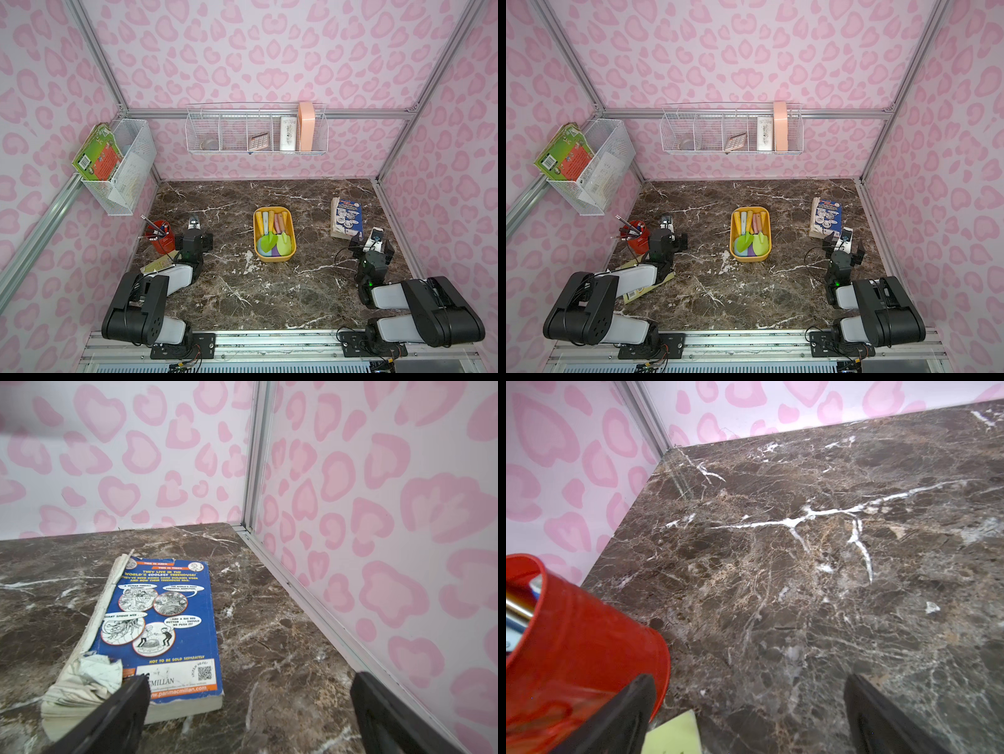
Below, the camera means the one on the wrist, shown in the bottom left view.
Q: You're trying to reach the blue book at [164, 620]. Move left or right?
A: left
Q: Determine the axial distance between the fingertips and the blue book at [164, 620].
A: around 11.7 centimetres
